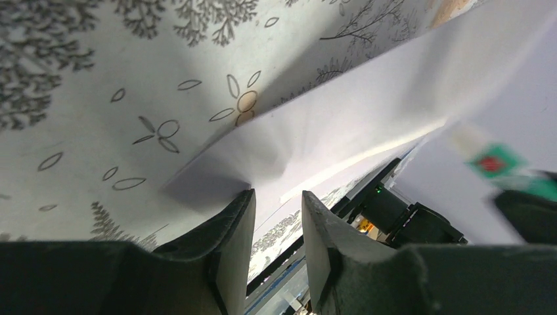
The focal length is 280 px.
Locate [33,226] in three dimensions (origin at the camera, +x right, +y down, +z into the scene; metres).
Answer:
(-0.063, 0.017, 0.071)

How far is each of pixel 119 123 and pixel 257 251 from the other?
0.601 feet

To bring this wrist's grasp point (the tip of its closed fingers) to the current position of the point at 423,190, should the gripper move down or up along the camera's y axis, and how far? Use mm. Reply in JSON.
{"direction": "down", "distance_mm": 66}

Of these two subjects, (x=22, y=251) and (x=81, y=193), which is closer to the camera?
(x=22, y=251)

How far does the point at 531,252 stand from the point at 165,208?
0.10 m

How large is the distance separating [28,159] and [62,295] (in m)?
0.05

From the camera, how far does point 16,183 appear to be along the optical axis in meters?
0.06

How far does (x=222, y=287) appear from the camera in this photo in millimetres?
70

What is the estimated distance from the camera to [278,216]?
0.21 m

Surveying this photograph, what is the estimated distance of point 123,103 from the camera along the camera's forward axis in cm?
6.9

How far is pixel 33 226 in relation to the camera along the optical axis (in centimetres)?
7.1

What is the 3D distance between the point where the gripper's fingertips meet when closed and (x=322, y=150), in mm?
57

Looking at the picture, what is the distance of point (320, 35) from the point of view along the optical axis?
112 mm

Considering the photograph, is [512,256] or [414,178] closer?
[512,256]

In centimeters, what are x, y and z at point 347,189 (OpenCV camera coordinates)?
(8.7, 3.7, 36.2)

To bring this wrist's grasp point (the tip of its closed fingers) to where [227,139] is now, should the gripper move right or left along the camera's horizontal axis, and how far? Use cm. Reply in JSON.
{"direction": "left", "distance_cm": 1.8}

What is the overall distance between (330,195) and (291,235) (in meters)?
0.06

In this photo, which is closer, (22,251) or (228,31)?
(22,251)

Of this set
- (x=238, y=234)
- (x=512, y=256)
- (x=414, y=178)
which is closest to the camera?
(x=512, y=256)

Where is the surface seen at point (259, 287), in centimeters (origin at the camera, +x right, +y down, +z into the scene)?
(-2.4, 14.9, 33.0)

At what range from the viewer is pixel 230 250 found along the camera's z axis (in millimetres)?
81

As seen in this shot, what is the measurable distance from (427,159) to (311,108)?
0.70 m

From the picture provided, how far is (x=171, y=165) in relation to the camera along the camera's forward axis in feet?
0.31

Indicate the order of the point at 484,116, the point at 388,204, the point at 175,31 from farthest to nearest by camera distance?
the point at 484,116, the point at 388,204, the point at 175,31

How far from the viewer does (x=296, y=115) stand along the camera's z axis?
0.435ft

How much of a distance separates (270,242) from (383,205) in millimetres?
277

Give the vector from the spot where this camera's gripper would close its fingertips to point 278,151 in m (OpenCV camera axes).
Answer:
(0.001, -0.023, -0.005)
